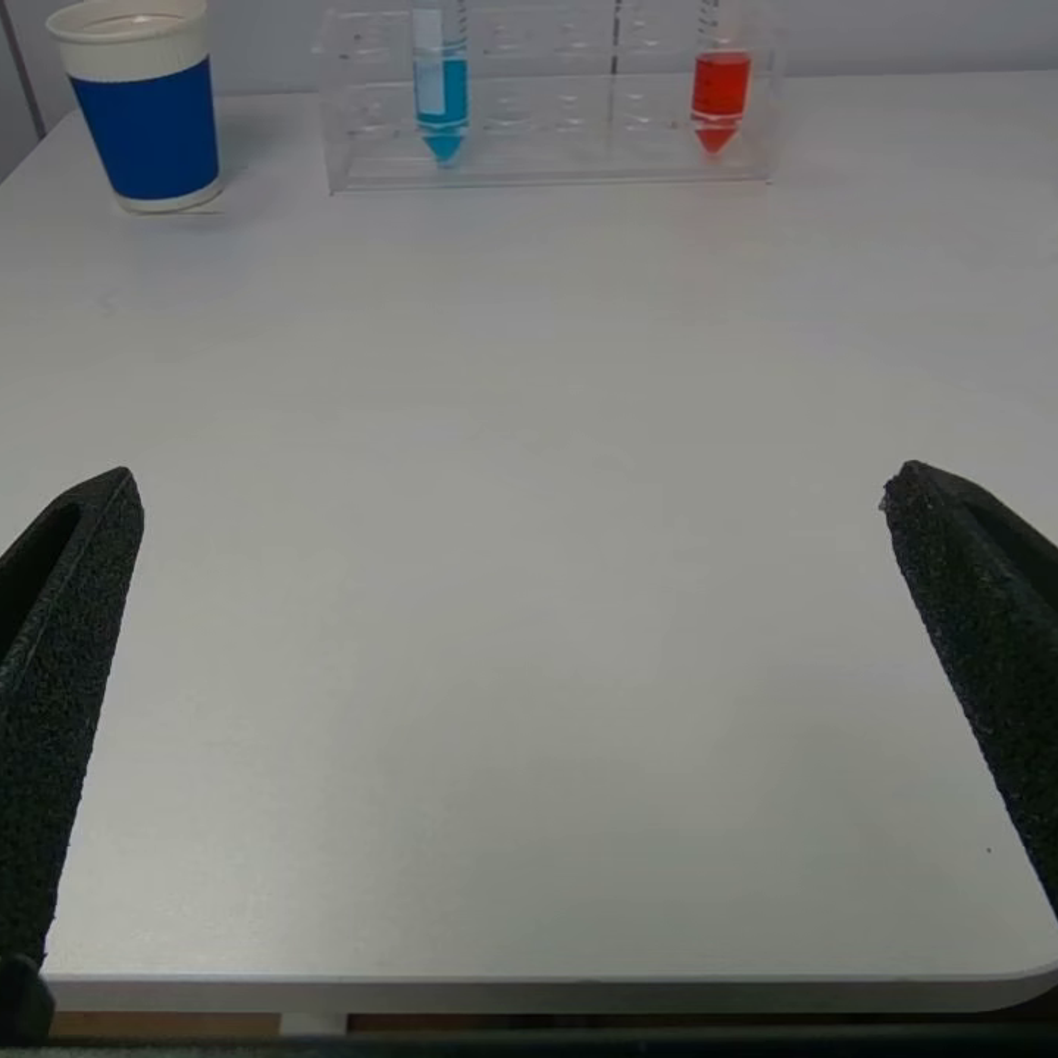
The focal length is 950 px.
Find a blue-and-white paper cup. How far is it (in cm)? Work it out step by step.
Pixel: (137, 56)
Edges: (82, 109), (212, 99)
Apparent size = sqrt((212 - 82)^2 + (109 - 99)^2) = 130 px
Real size: about 6.5 cm
Distance from the camera = focal length * real size / apparent size = 950 * 6.5 / 130 = 47.5 cm
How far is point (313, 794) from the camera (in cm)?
24.6
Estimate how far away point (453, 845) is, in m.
0.233
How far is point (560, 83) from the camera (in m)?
0.607
